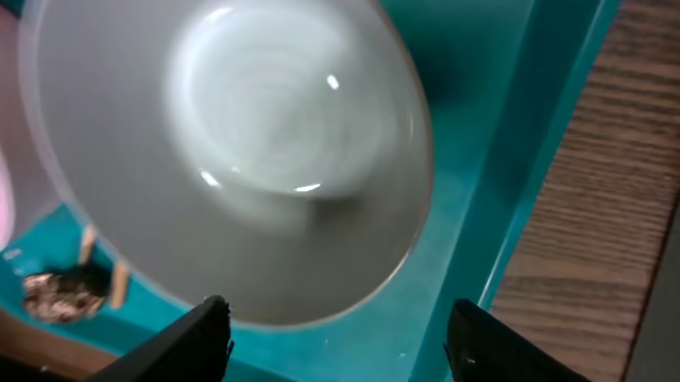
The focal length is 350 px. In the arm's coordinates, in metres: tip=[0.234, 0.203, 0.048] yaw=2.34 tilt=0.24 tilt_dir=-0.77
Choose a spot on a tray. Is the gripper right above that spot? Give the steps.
Tray: at (504, 52)
Where the gripper would land: (346, 285)
Offset right in the picture ≈ 0.040 m
Offset up in the picture ≈ 0.066 m
Picture right, in the arm's axes = (cos(yaw), sin(yaw)) = (cos(2.34), sin(2.34)) = (-0.696, 0.718)
Picture up, in the arm's axes = (-sin(yaw), cos(yaw)) = (-0.718, -0.696)
Move = offset right · picture right + offset up · picture up = 0.040 · (-0.696, 0.718) + 0.066 · (-0.718, -0.696) = (-0.075, -0.017) m
New position = tip + move = (0.234, 0.203) + (-0.075, -0.017) = (0.159, 0.186) m
Length of the move = √((-0.075)² + (-0.017)²) = 0.077 m
Lined up (within 0.02 m)? 0.077 ≥ 0.02, so no
